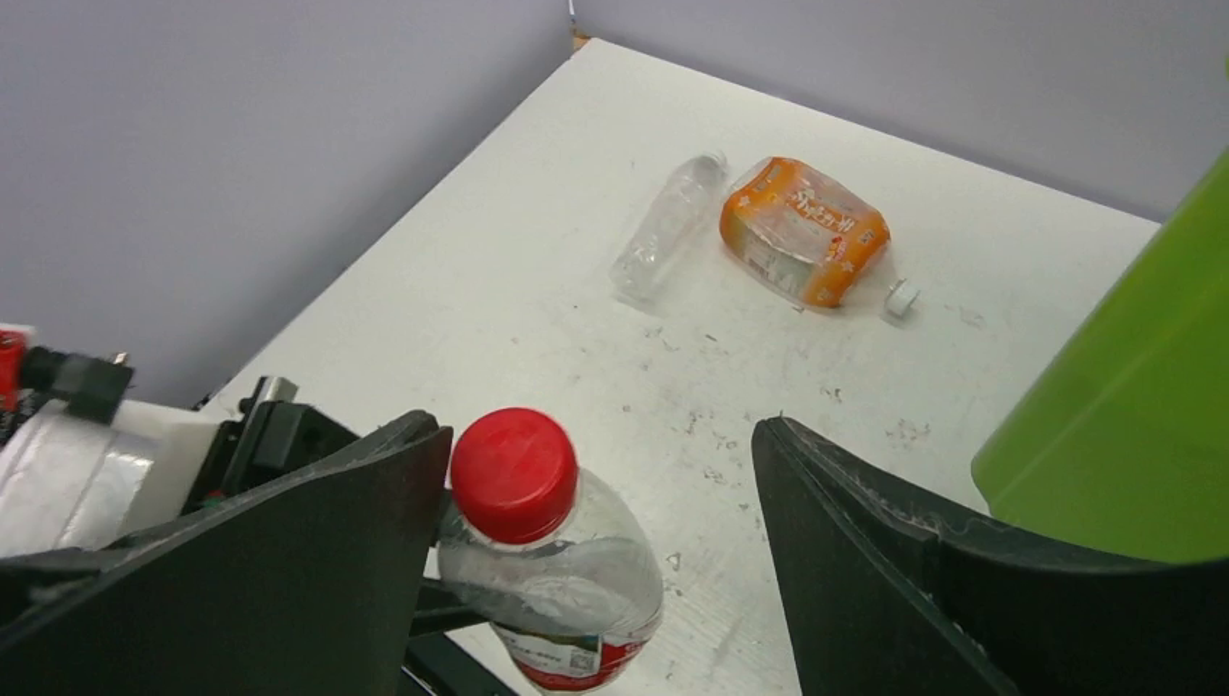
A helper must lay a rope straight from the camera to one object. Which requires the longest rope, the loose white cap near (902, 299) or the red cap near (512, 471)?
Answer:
the loose white cap
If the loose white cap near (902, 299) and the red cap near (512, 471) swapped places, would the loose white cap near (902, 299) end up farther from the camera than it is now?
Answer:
no
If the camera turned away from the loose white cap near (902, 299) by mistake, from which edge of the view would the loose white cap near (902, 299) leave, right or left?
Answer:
right
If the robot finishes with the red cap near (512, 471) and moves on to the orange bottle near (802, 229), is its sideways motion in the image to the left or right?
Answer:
right
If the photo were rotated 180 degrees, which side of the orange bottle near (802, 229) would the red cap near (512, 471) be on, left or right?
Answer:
right
